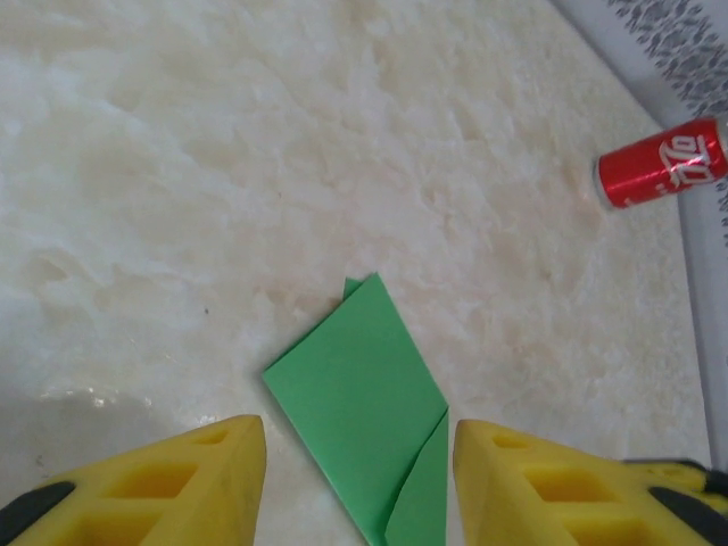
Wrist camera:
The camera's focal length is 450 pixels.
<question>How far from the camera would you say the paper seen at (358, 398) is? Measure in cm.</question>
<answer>24 cm.</answer>
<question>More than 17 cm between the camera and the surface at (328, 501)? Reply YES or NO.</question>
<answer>YES</answer>
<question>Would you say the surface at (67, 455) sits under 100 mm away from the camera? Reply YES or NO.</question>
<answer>NO</answer>
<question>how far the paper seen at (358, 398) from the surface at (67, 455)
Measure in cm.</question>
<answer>roughly 13 cm</answer>
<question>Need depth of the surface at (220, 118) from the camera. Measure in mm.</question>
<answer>It's 223 mm away.</answer>
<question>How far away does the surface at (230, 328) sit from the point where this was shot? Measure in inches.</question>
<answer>Approximately 8 in.</answer>
